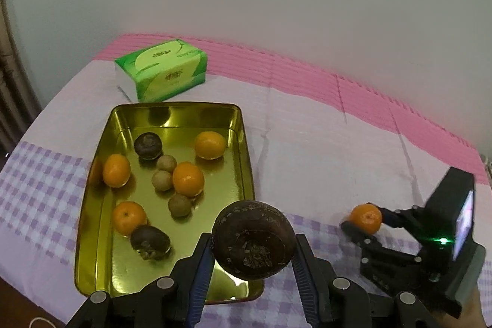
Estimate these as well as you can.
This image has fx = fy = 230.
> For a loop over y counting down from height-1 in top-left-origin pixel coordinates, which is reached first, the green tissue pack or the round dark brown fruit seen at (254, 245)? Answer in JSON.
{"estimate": "the round dark brown fruit"}
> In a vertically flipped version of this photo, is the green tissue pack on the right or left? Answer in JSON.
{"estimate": "left"}
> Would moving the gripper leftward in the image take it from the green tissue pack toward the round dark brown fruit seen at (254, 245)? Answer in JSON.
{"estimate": "no"}
